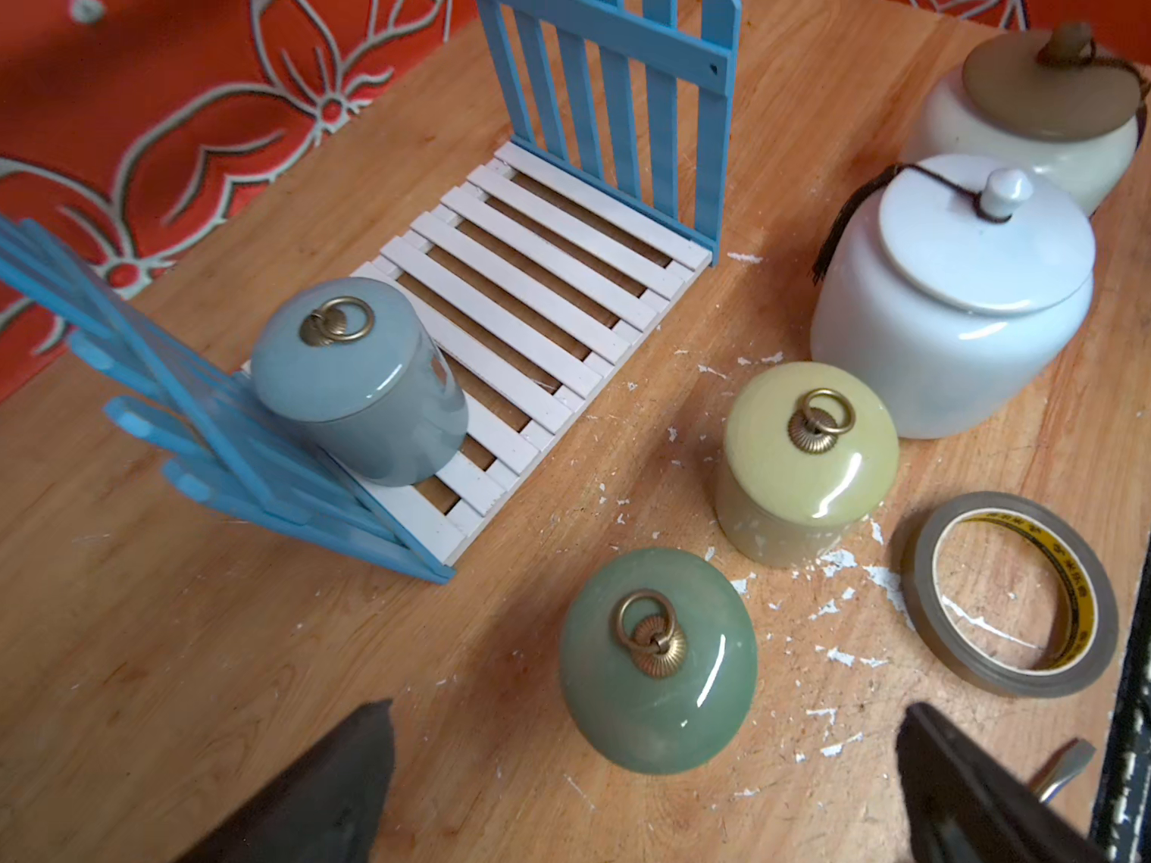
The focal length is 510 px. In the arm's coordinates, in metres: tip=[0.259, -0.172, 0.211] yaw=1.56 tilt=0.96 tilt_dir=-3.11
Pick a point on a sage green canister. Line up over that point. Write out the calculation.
Sage green canister: pixel (657, 646)
Going straight down, the gripper lands at: (656, 727)
Error right in the picture ≈ 0.001 m
Error up in the picture ≈ 0.025 m
Picture right, in the arm's axes = (cos(yaw), sin(yaw)) = (cos(1.56), sin(1.56)) = (0.011, 1.000)
Picture up, in the arm's axes = (-sin(yaw), cos(yaw)) = (-1.000, 0.011)
Move = error right × picture right + error up × picture up = 0.001 × (0.011, 1.000) + 0.025 × (-1.000, 0.011) = (-0.025, 0.001) m
Target = tip + move = (0.259, -0.172) + (-0.025, 0.001) = (0.234, -0.171) m
Length of the move = √((-0.025)² + 0.001²) = 0.025 m
Already lined up (within 0.02 m)? 0.025 ≥ 0.02, so no
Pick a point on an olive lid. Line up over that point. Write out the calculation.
Olive lid: pixel (1041, 81)
Going straight down, the gripper lands at: (656, 727)
Error right in the picture ≈ 0.235 m
Error up in the picture ≈ 0.316 m
Picture right, in the arm's axes = (cos(yaw), sin(yaw)) = (cos(1.56), sin(1.56)) = (0.011, 1.000)
Picture up, in the arm's axes = (-sin(yaw), cos(yaw)) = (-1.000, 0.011)
Move = error right × picture right + error up × picture up = 0.235 × (0.011, 1.000) + 0.316 × (-1.000, 0.011) = (-0.313, 0.238) m
Target = tip + move = (0.259, -0.172) + (-0.313, 0.238) = (-0.054, 0.066) m
Length of the move = √((-0.313)² + 0.238²) = 0.393 m
Already lined up (within 0.02 m)? 0.393 ≥ 0.02, so no
